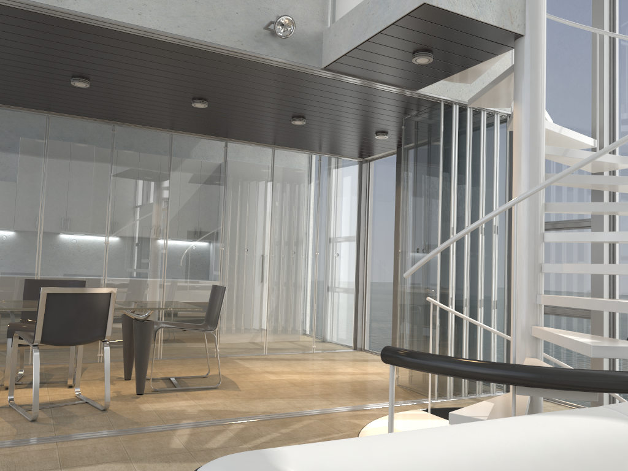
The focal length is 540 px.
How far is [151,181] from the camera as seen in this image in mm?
6368

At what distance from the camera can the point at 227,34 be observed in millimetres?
3944

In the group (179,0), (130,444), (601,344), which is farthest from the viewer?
(179,0)

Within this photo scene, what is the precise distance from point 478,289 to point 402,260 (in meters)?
0.78

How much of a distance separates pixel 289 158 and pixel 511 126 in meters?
3.37

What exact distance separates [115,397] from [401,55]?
3.54 meters

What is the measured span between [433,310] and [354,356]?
246 cm

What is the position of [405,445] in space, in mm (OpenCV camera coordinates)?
(212, 485, 1255)

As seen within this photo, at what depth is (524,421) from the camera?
4.85ft

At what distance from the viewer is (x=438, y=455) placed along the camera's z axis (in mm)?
1245

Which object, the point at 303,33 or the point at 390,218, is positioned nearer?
the point at 303,33

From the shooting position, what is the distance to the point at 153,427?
12.1 feet

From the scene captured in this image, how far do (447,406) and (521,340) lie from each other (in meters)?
1.35

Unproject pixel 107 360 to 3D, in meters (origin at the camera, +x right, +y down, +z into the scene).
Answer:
(-1.56, 0.94, 4.10)

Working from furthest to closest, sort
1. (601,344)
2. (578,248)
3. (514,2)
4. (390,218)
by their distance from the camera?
(390,218), (578,248), (514,2), (601,344)

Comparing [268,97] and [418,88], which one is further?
[268,97]

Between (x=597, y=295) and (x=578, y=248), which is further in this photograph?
(x=578, y=248)

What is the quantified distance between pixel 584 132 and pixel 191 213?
4298 mm

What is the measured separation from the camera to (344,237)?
7570 mm

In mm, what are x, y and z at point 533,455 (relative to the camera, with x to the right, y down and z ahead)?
(542, 545, 1346)

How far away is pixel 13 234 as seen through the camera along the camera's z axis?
5677 millimetres

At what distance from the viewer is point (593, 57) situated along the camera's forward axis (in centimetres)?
460

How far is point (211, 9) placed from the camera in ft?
12.8
